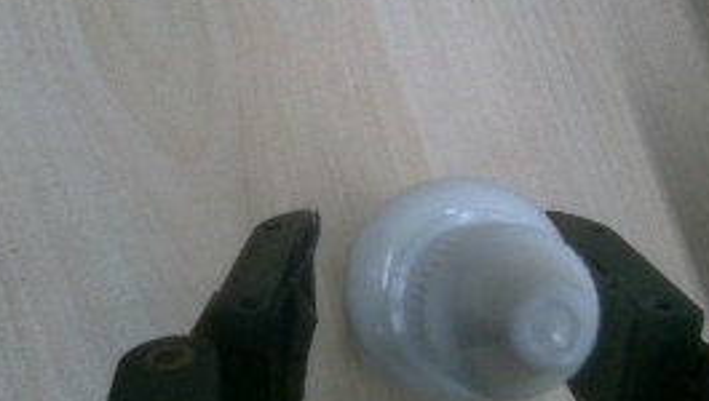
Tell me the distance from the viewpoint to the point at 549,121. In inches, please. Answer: 5.0 inches
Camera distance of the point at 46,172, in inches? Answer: 5.1 inches
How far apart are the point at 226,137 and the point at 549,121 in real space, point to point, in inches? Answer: 2.8 inches
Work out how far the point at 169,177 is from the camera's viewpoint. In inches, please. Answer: 5.1 inches
